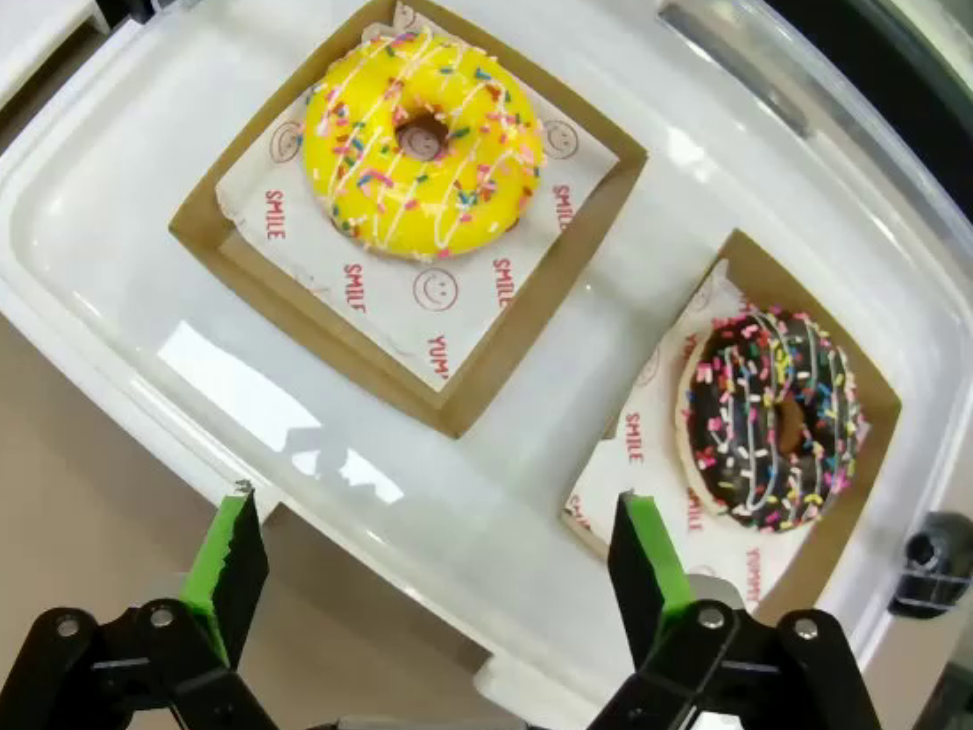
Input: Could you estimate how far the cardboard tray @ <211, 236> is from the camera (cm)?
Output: ~23.6 cm
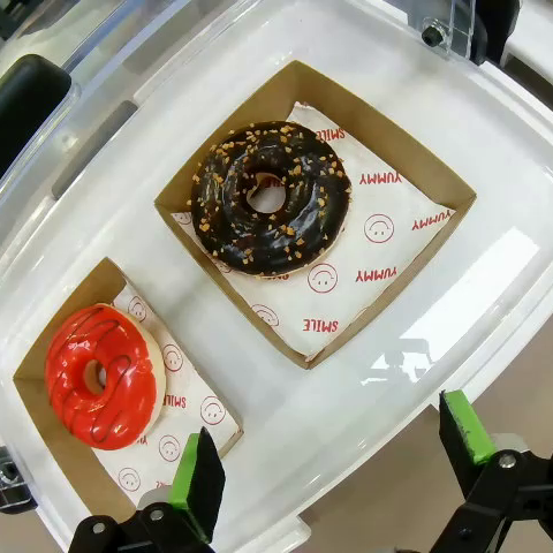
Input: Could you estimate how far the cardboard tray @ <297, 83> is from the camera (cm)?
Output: ~25.2 cm
